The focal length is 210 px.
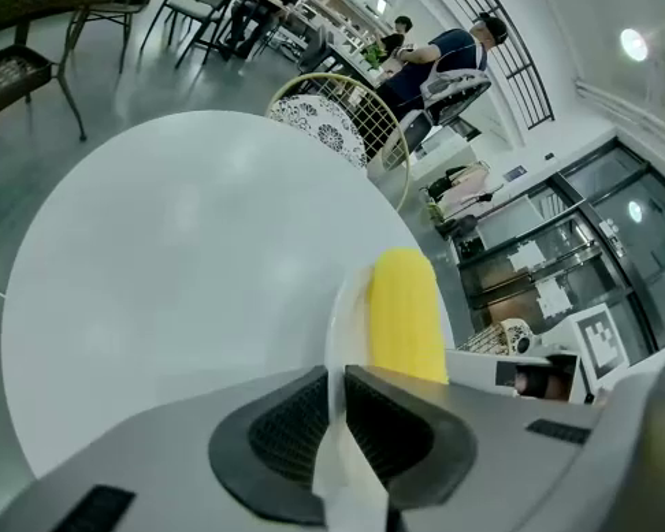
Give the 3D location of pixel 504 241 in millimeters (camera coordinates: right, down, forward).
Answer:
(3227, -470, 3225)

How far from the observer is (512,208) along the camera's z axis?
3311mm

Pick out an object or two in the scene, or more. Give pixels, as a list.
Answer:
- plate [338, 343]
- corn [407, 316]

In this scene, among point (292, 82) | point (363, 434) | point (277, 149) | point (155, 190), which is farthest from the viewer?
point (292, 82)

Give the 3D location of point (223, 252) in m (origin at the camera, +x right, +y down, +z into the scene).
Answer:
(-0.074, -0.009, 0.132)

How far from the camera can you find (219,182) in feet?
0.483

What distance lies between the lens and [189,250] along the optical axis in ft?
0.374

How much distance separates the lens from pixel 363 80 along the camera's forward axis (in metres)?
1.250

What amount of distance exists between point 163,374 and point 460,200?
471.1 centimetres

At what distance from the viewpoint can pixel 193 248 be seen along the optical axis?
4.59 inches

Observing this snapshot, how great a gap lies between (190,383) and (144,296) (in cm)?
5.2

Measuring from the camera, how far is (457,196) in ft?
12.287

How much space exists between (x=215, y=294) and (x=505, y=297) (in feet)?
13.454

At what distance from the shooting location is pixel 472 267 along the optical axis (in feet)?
11.582

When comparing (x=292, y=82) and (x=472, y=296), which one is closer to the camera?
(x=292, y=82)

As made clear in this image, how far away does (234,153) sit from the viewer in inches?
6.61

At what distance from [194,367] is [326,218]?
0.187m

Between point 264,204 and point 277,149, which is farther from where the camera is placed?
point 277,149
